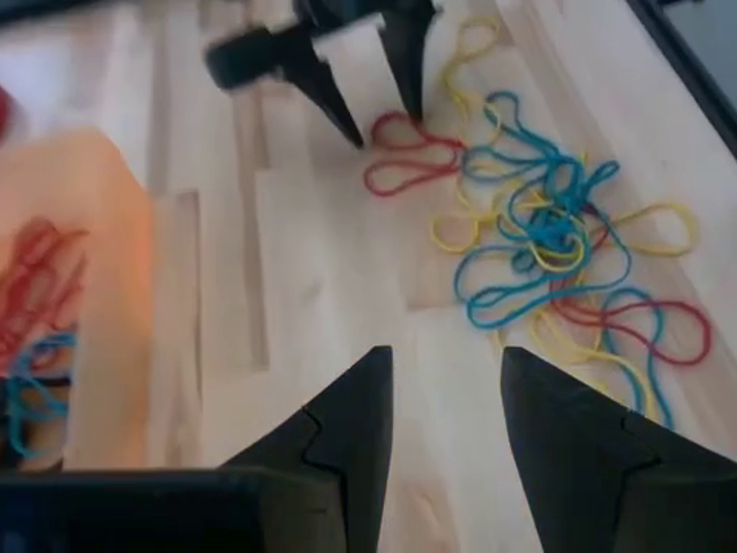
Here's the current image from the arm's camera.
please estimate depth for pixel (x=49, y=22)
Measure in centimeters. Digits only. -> 52.3
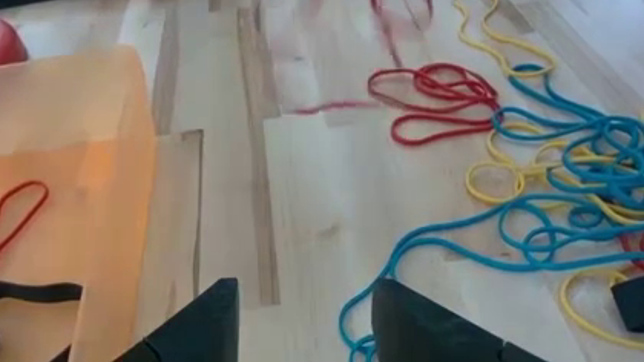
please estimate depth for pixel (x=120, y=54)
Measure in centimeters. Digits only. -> 31.4
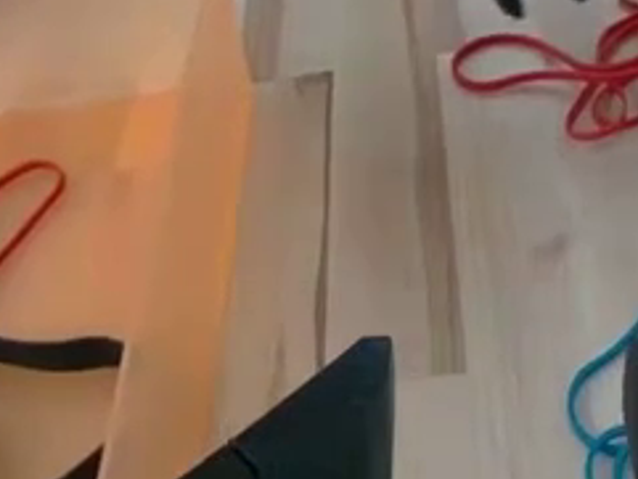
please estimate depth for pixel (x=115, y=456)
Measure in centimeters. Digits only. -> 19.3
